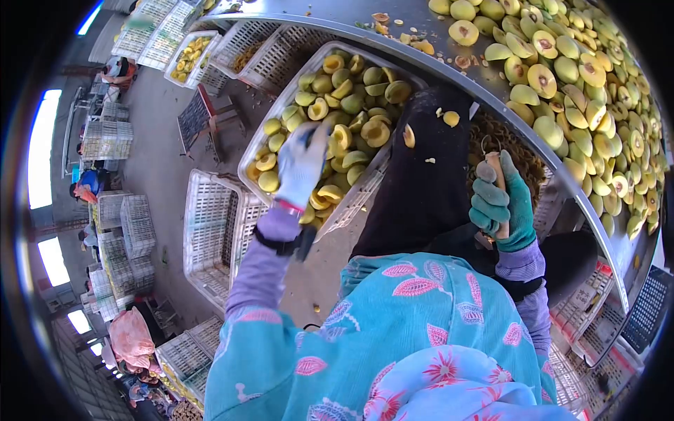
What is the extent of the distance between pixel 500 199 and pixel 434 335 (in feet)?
0.581

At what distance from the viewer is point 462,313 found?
0.188 m

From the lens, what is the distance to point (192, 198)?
68.5 centimetres

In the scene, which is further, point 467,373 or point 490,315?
point 490,315

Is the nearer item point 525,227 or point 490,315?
point 490,315

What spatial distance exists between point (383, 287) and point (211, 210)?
0.879 meters

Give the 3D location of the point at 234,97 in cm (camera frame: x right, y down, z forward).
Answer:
(-59.2, -61.2, 84.3)

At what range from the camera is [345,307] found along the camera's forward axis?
0.767 feet

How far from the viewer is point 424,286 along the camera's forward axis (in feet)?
0.695

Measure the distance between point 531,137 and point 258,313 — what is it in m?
0.482

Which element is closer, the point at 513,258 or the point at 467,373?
the point at 467,373

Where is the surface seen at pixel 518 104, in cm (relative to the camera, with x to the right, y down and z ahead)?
(29.9, -20.5, 25.5)

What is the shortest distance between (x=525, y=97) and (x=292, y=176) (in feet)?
1.425

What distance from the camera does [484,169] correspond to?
0.760ft

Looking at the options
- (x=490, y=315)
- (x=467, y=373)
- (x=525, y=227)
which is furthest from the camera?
(x=525, y=227)

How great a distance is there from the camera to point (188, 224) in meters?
0.698

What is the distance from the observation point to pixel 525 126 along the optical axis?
0.243m

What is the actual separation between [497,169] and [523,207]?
62 millimetres

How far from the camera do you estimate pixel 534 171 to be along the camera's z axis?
45.1 cm

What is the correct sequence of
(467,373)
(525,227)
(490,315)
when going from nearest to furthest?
1. (467,373)
2. (490,315)
3. (525,227)

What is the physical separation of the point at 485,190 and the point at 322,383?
267 millimetres

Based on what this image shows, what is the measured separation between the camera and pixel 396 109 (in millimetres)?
487

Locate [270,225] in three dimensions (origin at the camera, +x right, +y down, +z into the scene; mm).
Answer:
(-114, 10, 286)
